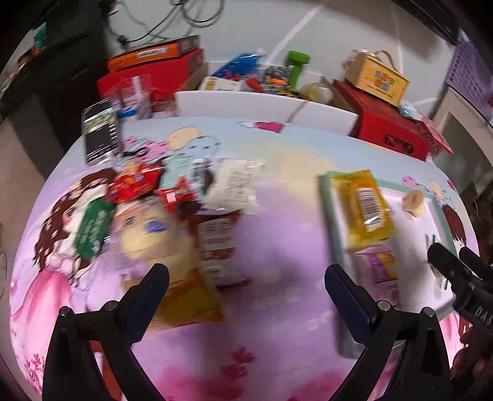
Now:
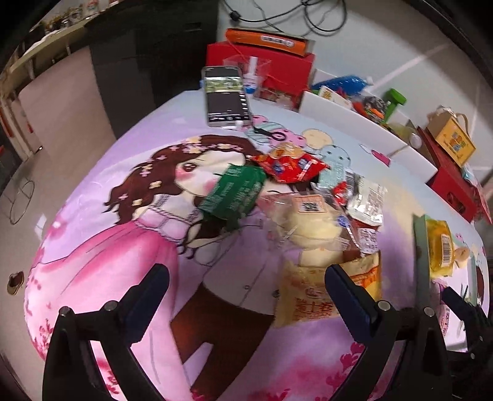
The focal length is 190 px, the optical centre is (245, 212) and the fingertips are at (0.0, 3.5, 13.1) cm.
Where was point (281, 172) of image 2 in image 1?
[116, 194]
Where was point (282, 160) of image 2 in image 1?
[118, 182]
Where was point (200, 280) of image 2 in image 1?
[85, 303]
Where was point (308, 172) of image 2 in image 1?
[145, 182]
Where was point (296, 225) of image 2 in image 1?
[120, 242]
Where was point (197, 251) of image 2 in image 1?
[79, 280]
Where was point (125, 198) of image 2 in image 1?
[41, 250]
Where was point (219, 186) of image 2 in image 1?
[81, 224]
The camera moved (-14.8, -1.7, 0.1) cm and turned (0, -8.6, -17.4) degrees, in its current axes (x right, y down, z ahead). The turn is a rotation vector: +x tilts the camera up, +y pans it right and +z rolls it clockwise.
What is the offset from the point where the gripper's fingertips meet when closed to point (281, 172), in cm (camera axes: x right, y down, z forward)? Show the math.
In image 1: (116, 194)
Lens distortion: too large to triangulate
Depth by eye: about 20.2 cm
Right of the camera: about 4.0 cm
Down from the camera: about -4.4 cm
Offset = (right, down, depth) - fingertips = (4.0, -4.4, 20.2) - (0.0, 3.5, 13.1) = (4.0, -7.9, 7.1) cm
Would the fingertips close on that exact spot? no
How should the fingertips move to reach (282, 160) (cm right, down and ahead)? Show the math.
In image 1: (118, 182)
Lens distortion: too large to triangulate
Depth by eye: about 20.8 cm
Right of the camera: about 4.2 cm
Down from the camera: about -5.9 cm
Offset = (right, down, depth) - fingertips = (4.2, -5.9, 20.8) - (0.0, 3.5, 13.1) = (4.2, -9.4, 7.7) cm
Would the fingertips close on that exact spot? no
